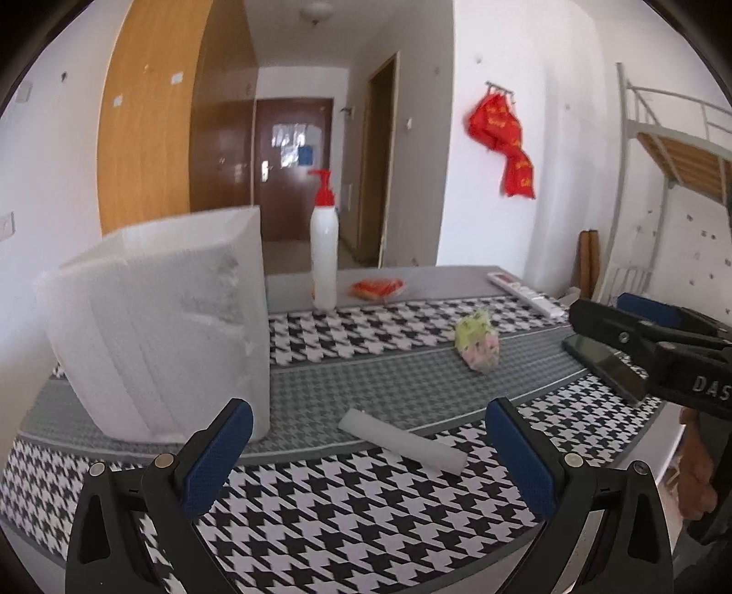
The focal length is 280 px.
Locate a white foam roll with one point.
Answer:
(403, 441)

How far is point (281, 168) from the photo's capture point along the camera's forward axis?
320.1 centimetres

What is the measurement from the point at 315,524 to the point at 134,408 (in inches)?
6.27

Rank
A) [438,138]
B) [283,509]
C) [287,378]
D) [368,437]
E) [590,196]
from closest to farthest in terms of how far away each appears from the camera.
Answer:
[283,509] → [368,437] → [287,378] → [438,138] → [590,196]

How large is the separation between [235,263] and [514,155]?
1605mm

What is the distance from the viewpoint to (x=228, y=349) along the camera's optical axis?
0.156m

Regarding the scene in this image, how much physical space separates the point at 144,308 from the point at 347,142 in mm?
3591

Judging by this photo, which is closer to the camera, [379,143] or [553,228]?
[553,228]

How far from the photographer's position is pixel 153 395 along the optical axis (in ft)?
0.499

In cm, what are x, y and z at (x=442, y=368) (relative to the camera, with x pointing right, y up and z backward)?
(8.3, -5.6, -30.5)

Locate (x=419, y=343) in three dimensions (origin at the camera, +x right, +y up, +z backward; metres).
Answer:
(0.064, -0.032, -0.348)

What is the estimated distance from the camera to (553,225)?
1584 millimetres

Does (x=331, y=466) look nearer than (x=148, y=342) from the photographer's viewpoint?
No

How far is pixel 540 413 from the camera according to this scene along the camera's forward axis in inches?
9.45

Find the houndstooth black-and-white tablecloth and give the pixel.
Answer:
[366, 525]

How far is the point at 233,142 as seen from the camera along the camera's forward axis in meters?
1.868

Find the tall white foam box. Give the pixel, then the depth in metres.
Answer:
(160, 329), 0.135 metres

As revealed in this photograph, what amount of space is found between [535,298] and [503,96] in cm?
136.2

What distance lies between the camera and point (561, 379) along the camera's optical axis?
0.936ft

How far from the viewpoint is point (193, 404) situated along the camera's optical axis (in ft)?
0.546
